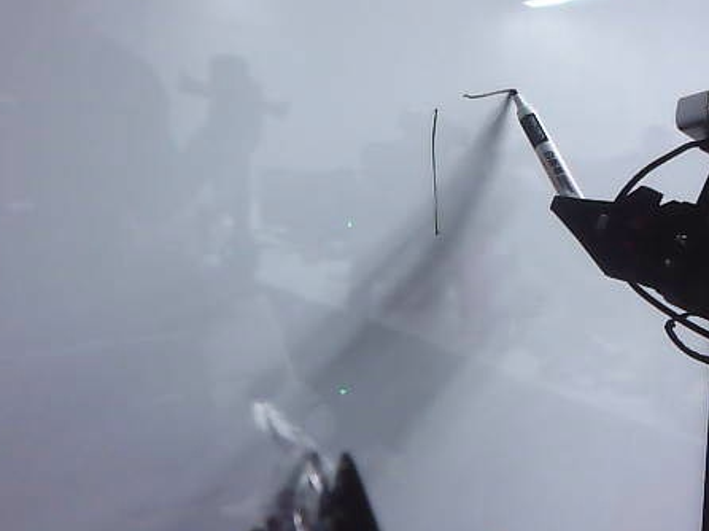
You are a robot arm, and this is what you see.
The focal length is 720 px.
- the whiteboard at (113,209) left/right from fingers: 16 cm left.
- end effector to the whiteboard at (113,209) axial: 31 cm.
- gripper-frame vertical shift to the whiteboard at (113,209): 14 cm down.
